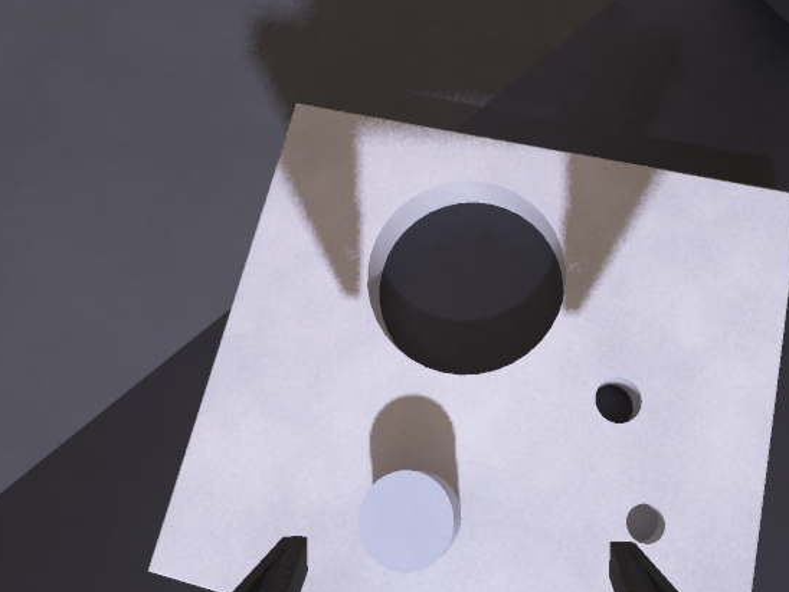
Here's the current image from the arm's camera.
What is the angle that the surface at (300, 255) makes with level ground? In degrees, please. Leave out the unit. 0
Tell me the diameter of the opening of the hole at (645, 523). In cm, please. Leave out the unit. 1
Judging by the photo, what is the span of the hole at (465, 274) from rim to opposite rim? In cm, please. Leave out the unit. 5
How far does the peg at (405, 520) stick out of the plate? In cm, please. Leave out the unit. 2
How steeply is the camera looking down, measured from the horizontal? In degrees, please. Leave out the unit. 74
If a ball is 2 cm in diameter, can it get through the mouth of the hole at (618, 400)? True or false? False.
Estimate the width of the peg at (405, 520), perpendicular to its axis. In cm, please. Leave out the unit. 2
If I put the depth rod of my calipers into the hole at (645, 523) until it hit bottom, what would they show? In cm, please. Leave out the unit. 1
